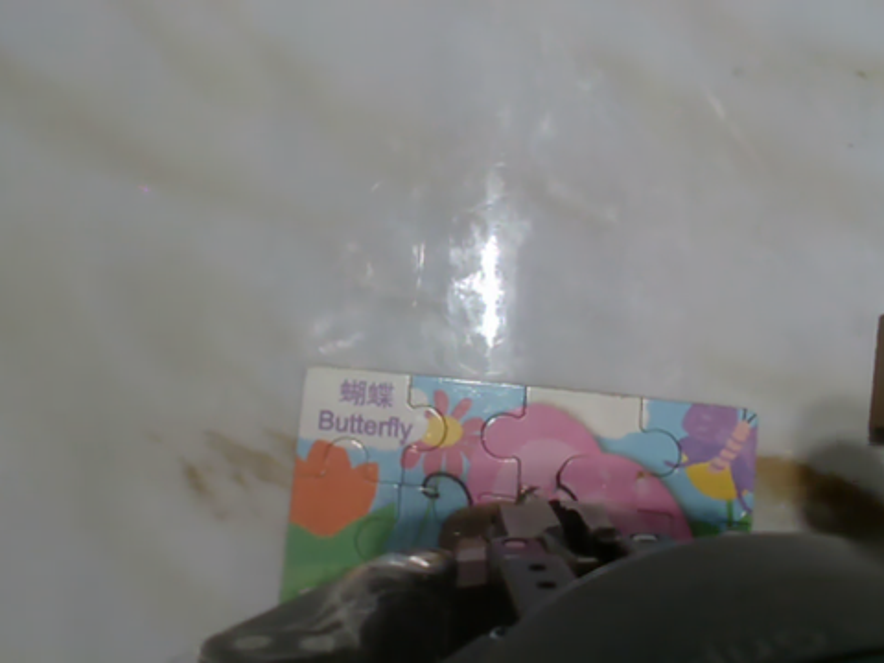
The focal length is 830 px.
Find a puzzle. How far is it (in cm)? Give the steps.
Position in the image: (420, 444)
Edge pixels: (293, 482), (753, 514)
Size in the image = √((753 − 293)² + (514 − 482)²) = 461 px
Real size ≈ 12.1 cm
Depth = focal length × real size / size in the image = 830 × 12.1 / 461 = 21.8 cm
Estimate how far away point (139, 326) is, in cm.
23.2
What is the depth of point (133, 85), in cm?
23.8
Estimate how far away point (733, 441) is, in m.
0.220
